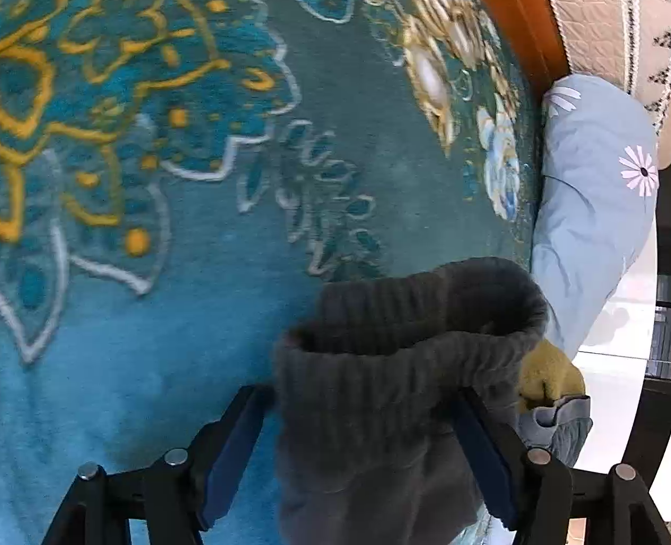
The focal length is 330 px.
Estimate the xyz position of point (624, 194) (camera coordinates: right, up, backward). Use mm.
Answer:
(612, 193, -482)

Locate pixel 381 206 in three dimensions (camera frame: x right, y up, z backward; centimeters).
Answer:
(2.4, 3.5, -16.8)

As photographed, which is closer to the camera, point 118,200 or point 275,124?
point 118,200

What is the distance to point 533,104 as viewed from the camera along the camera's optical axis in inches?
23.46

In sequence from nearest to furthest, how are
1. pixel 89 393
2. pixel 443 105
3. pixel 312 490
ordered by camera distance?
pixel 89 393, pixel 312 490, pixel 443 105

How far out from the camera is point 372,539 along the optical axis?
9.8cm

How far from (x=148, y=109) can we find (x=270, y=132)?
47 millimetres

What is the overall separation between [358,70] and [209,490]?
188 millimetres

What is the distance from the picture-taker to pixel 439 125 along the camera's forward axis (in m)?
0.226

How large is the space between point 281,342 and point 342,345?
0.075ft

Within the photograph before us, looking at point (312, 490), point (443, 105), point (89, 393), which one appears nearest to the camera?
point (89, 393)

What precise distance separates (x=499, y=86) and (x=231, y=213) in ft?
1.503

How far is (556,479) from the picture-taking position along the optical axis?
52mm

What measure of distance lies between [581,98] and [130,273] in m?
0.803

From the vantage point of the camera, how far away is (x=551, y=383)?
403 millimetres

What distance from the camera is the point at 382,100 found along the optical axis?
0.168 metres

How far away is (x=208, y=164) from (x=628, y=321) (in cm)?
184.6

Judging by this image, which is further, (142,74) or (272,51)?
(272,51)

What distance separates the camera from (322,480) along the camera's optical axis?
0.326 feet

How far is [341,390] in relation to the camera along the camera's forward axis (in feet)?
0.317

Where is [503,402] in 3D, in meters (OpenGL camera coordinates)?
(0.069, -0.052, -0.114)

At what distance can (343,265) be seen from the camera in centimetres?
14.5
